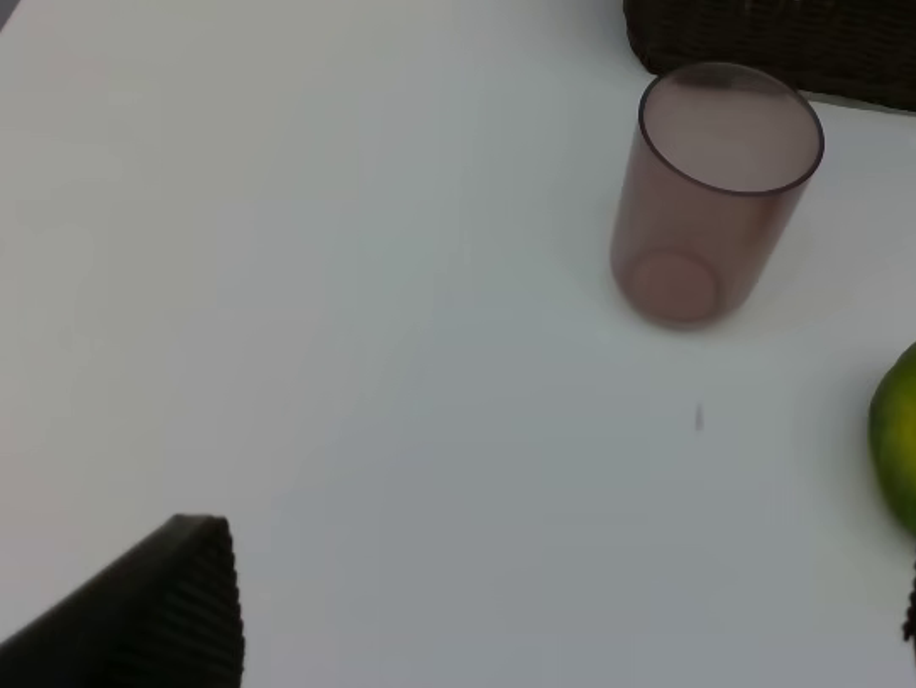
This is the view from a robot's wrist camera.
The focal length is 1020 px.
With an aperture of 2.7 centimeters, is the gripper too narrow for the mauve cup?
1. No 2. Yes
2.
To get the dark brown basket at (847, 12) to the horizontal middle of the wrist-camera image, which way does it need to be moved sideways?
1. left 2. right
1.
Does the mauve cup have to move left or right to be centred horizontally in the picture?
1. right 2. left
2.
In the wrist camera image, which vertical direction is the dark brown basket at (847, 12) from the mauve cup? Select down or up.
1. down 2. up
2.
